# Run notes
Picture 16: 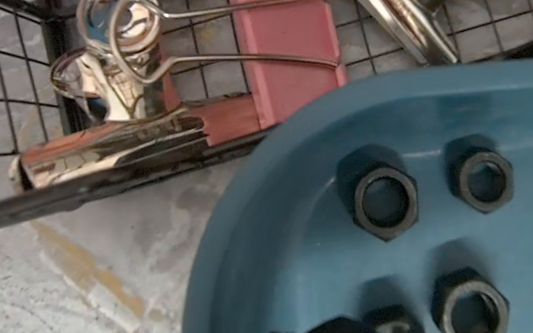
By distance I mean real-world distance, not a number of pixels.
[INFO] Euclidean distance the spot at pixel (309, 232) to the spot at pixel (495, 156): 2.6 inches
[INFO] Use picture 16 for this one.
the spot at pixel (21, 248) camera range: 6.7 inches
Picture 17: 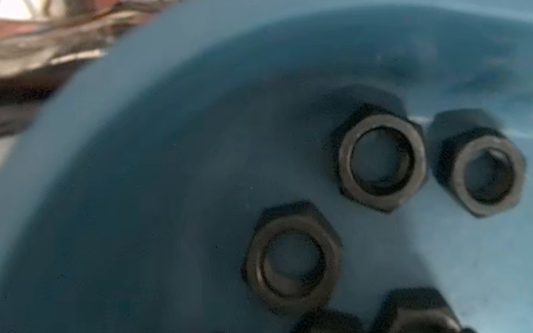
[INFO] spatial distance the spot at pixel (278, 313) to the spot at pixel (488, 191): 2.2 inches
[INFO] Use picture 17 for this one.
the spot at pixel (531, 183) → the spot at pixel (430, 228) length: 1.1 inches
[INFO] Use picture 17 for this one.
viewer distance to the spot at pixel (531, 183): 4.0 inches
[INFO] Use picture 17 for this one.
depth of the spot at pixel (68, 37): 3.4 inches
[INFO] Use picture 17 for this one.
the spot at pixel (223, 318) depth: 4.4 inches
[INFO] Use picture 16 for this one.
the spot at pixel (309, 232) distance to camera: 6.0 inches
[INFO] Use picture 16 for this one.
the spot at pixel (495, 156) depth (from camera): 5.3 inches
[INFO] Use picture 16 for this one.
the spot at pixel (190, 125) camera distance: 5.6 inches
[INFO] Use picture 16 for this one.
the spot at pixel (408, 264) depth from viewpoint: 5.8 inches
